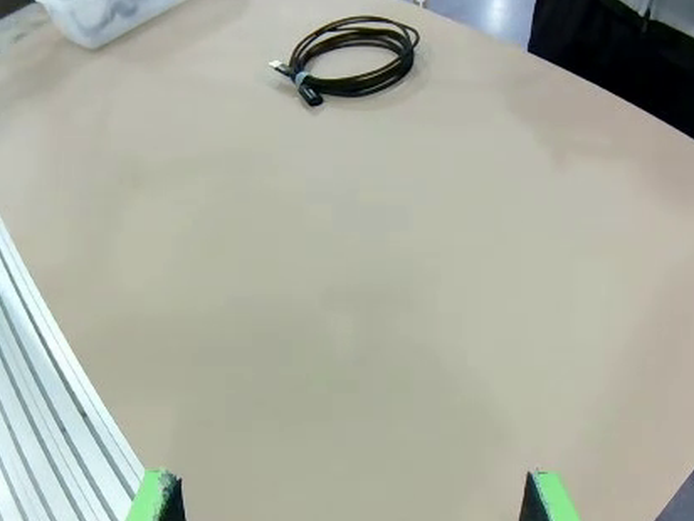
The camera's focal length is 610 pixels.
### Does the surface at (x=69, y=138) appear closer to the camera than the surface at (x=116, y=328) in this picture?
No.

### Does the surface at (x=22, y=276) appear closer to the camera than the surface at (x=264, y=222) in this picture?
No.

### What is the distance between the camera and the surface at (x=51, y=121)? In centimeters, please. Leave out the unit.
75.2

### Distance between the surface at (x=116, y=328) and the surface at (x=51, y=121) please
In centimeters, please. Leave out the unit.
40.9

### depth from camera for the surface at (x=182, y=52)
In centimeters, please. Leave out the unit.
80.2

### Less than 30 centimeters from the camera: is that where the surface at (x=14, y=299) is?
No.

